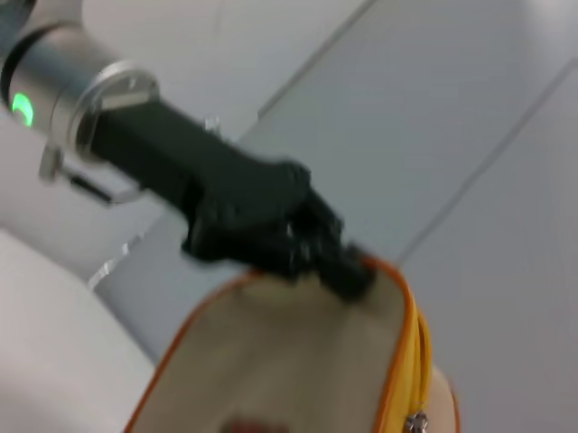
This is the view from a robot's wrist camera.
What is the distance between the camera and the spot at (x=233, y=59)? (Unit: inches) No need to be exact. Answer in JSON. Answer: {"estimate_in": 33}
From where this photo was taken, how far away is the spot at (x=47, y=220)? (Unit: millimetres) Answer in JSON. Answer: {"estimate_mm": 771}
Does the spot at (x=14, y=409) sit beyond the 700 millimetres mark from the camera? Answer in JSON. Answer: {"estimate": false}
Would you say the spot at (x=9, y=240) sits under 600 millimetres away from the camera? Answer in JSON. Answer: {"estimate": false}
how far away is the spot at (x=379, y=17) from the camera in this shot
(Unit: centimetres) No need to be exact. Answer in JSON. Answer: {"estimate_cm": 92}
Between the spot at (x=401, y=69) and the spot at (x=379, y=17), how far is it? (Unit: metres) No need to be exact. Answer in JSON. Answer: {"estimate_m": 0.15}
